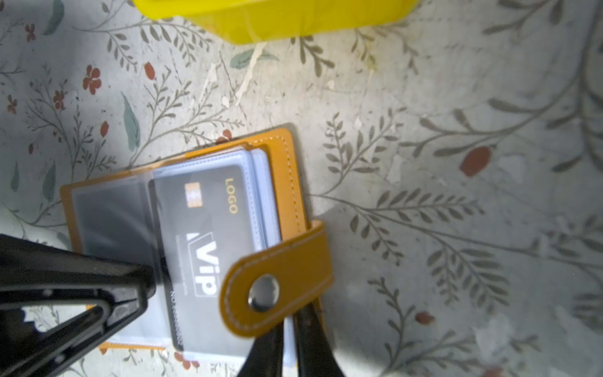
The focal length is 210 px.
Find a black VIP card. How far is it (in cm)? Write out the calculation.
Location: (199, 200)
Opposite edges: (196, 171), (223, 354)
Apparent size = √((223 − 196)² + (354 − 171)²) = 185 px
True size ≈ 8.6 cm
Distance = focal length × true size / apparent size = 210 × 8.6 / 185 = 9.8 cm
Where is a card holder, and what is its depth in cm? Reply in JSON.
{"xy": [298, 261], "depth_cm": 7.1}
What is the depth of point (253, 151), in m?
0.09
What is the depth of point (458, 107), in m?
0.07
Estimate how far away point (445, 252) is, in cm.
8.1
